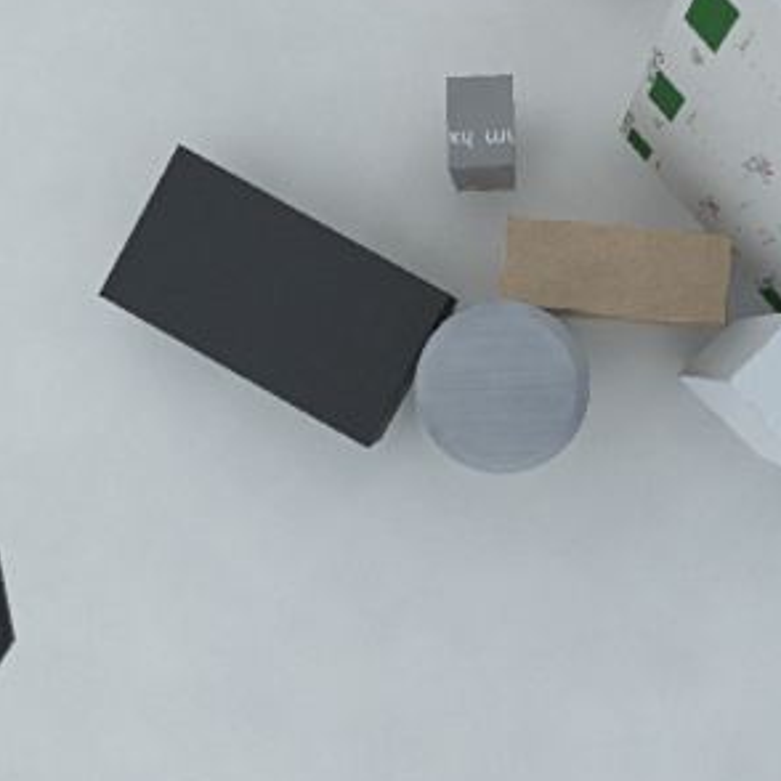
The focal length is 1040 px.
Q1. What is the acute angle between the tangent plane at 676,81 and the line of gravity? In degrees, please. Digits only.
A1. 0

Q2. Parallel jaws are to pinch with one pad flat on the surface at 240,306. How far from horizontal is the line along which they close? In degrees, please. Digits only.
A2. 90

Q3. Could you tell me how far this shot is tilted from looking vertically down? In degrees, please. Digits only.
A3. 8

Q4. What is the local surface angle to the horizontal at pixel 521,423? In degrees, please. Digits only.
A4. 0

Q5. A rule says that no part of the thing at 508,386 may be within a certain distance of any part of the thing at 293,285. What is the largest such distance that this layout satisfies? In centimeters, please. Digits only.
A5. 0.8

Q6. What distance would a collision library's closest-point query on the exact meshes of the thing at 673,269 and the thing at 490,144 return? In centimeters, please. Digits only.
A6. 1.8

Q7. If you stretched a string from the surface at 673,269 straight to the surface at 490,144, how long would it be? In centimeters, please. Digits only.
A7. 8.2

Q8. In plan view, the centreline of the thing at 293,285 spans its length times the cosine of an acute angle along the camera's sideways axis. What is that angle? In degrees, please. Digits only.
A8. 29

